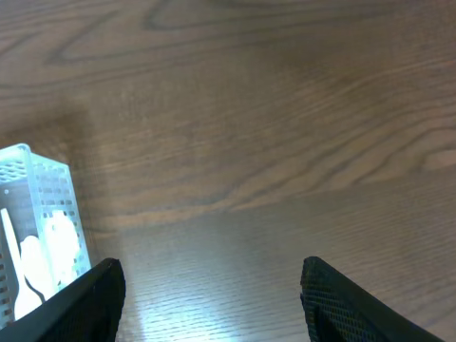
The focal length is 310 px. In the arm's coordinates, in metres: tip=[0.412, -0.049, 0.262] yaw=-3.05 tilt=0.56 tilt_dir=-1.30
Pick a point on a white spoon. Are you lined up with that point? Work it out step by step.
White spoon: at (27, 299)
Where the gripper would land: (233, 227)
Error right in the image ~ -0.251 m
Error up in the image ~ -0.090 m
Image right, in the arm's axes = (cos(yaw), sin(yaw)) = (cos(-3.05), sin(-3.05)) = (-0.996, -0.091)
Image up, in the arm's axes = (-sin(yaw), cos(yaw)) = (0.091, -0.996)
Move = error right * image right + error up * image up = -0.251 * (-0.996, -0.091) + (-0.090) * (0.091, -0.996) = (0.242, 0.112) m
Goal = tip + move = (0.412, -0.049) + (0.242, 0.112) = (0.654, 0.063) m
Length of the move = sqrt(0.242**2 + 0.112**2) = 0.267 m
Lined up (within 0.02 m)? 0.267 >= 0.02, so no
